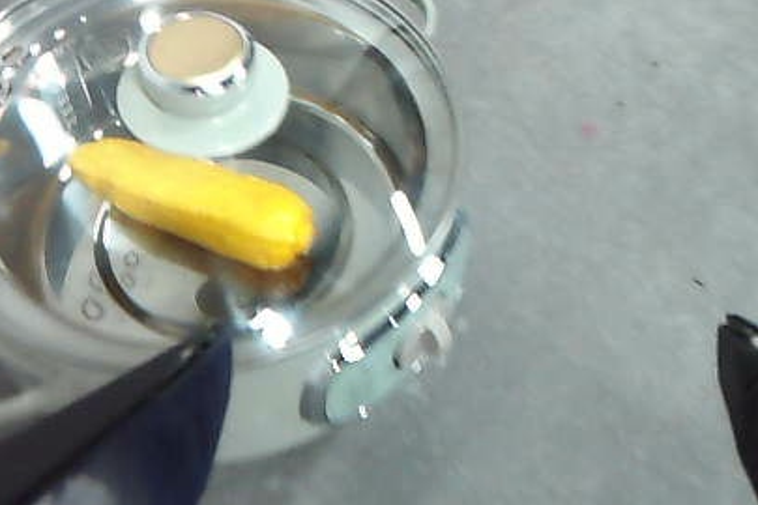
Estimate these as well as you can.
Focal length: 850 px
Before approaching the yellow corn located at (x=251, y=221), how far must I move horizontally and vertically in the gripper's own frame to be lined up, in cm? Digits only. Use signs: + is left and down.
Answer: (+11.5, +10.3)
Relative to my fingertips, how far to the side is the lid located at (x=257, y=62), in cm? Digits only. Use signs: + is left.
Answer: +9.5
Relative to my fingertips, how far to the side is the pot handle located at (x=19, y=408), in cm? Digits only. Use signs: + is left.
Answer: +17.9
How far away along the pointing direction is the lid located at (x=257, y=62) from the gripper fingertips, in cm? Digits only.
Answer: 24.8
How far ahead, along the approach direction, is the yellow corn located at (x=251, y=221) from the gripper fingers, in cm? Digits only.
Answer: 28.6
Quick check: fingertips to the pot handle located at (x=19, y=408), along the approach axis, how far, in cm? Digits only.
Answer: 16.8
